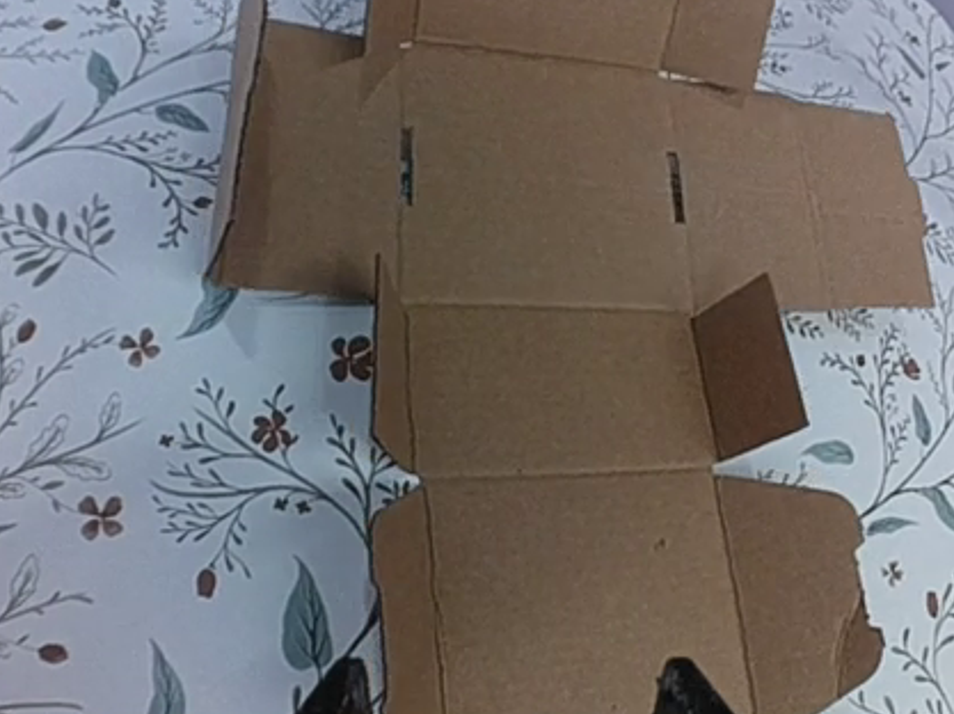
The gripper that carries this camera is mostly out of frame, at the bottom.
In the gripper's forward direction, the gap from the tips to the plain brown cardboard paper box at (582, 218) measures 20.4 cm.
I need to move sideways to line up with the plain brown cardboard paper box at (582, 218), and the move is 2.4 cm to the right.
